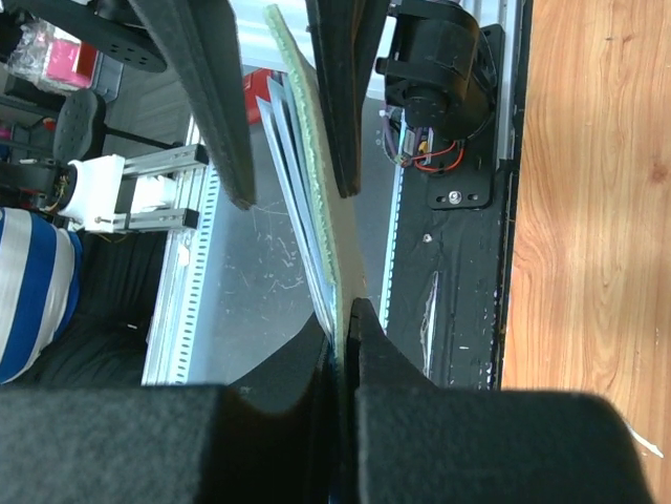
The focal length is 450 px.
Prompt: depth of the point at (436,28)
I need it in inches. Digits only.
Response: 13.6

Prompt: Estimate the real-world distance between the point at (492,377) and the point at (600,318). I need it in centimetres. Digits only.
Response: 10.7

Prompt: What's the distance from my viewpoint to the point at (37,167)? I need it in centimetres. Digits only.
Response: 86.4

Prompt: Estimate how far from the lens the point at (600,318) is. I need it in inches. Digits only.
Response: 13.9

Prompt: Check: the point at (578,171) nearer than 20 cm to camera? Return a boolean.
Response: False

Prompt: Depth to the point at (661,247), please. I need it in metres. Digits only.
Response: 0.336

